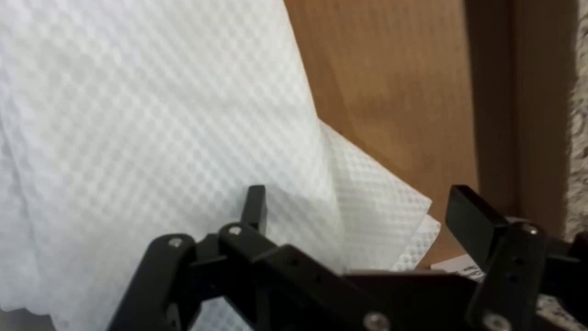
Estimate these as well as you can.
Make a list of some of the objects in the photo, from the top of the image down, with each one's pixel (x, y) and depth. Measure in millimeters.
- brown cardboard box: [443, 94]; 227 mm
- white paper towel: [125, 125]; 142 mm

